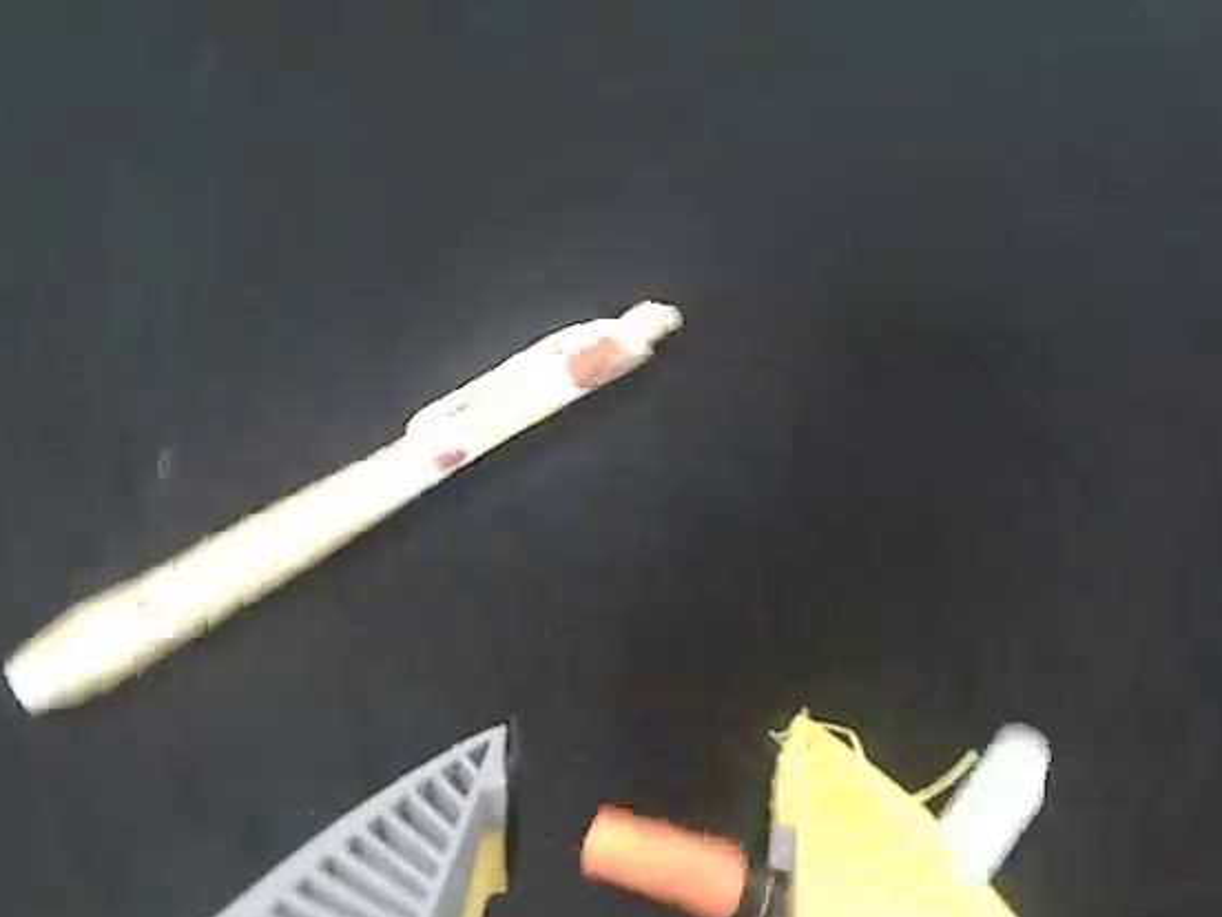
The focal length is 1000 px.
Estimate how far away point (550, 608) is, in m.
0.198
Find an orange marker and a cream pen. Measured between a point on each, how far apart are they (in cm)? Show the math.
Orange marker: at (665, 862), depth ~ 18.9 cm
Cream pen: at (333, 514), depth ~ 19.4 cm
Difference across the image ~ 9.1 cm
Depth difference = 19.4 - 18.9 = 0.5 cm
Distance = sqrt(difference across the image**2 + depth difference**2) = sqrt(9.1**2 + 0.5**2) = 9.1 cm
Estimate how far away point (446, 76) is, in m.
0.218
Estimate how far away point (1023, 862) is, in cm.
20.2
